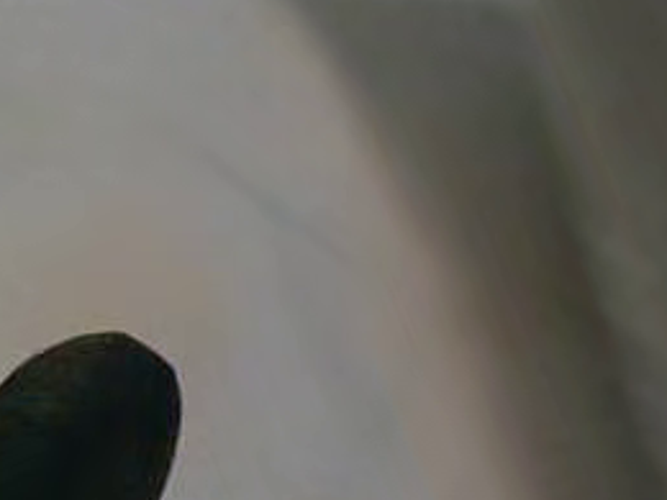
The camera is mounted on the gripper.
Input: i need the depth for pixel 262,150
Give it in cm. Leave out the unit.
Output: 28.8
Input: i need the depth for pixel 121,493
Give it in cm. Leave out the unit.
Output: 8.3
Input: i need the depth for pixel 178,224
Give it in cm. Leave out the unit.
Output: 26.5
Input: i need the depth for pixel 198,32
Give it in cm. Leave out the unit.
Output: 30.8
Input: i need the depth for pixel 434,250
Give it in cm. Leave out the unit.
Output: 28.4
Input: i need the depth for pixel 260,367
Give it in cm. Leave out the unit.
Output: 24.8
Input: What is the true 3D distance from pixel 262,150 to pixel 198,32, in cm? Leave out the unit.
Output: 4.5
